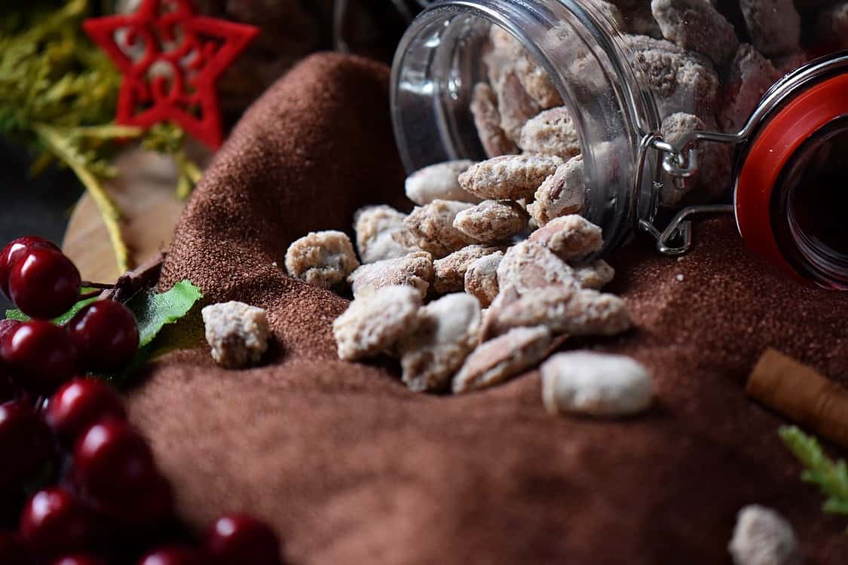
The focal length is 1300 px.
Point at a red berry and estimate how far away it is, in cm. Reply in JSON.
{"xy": [113, 464], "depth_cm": 21.1}
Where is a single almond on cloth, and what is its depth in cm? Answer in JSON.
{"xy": [557, 312], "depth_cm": 23.2}
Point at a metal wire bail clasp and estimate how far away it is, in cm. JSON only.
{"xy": [679, 177], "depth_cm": 25.9}
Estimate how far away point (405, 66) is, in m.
0.307
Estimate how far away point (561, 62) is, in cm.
25.7
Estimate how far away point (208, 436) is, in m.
0.223
